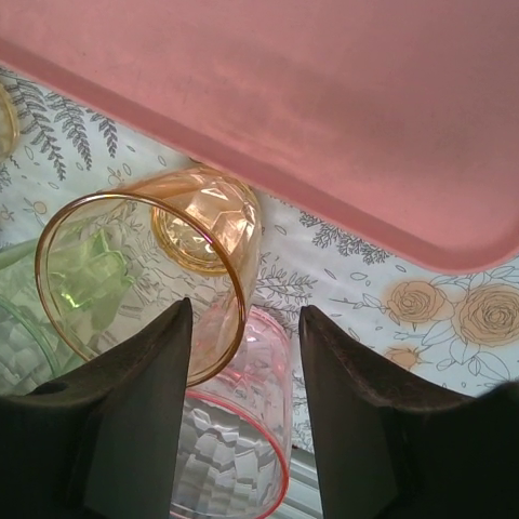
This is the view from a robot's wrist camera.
Estimate the left/right move needed to align the gripper with the pink tray at (428, 124).
[a] left 8.2 cm
[b] right 8.2 cm
[b] right 8.2 cm
After a 6.1 cm push forward along its pointing axis, is the end effector still shy of the pink tray at (428, 124)?
[a] Yes
[b] No
[a] Yes
